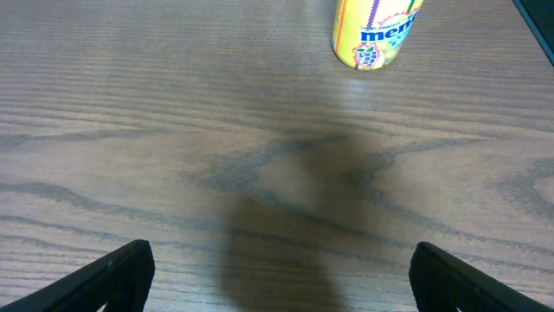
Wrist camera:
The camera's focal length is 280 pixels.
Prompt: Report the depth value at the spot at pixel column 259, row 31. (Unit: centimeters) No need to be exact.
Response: 25 cm.

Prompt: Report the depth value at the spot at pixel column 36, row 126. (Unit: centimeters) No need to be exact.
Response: 23 cm.

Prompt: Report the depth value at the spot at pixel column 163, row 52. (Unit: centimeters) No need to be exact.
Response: 25 cm.

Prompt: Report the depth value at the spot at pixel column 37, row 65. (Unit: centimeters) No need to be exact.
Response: 25 cm.

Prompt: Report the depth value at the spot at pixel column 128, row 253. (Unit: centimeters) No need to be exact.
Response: 8 cm.

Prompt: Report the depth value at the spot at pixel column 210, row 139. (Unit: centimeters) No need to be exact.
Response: 22 cm.

